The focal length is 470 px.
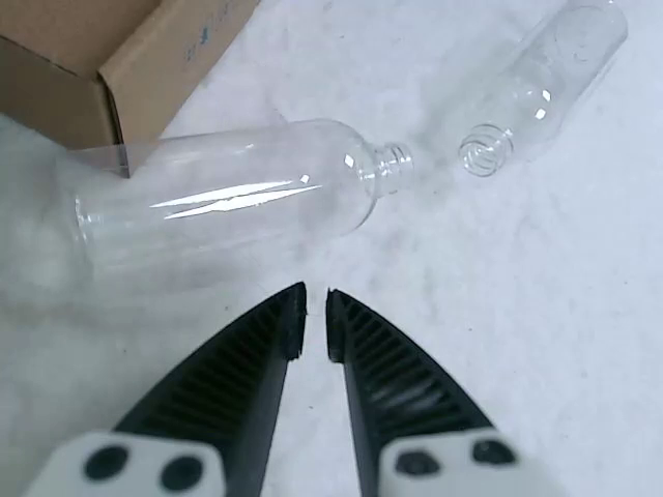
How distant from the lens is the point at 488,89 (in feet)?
0.764

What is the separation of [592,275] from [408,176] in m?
0.102

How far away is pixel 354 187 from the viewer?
19.9 cm

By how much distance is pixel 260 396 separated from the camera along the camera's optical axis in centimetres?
9.7

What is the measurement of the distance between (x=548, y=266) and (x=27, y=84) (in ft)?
0.698

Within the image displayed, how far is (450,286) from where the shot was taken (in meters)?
0.197

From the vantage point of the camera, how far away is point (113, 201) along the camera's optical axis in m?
0.163

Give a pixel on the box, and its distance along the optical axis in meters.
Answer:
(155, 62), 0.144 meters

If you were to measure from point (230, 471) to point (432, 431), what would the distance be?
1.40 inches

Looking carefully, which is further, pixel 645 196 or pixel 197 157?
pixel 645 196

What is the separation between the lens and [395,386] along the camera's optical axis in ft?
0.321

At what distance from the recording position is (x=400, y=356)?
10.8 cm

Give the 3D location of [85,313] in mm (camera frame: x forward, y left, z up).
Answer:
(151, 82, -21)

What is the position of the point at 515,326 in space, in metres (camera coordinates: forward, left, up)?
(0.201, -0.075, -0.033)

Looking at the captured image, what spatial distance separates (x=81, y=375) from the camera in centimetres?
14.5

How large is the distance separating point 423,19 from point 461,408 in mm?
222

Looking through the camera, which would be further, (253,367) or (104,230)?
(104,230)

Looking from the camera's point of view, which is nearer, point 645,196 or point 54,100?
point 54,100
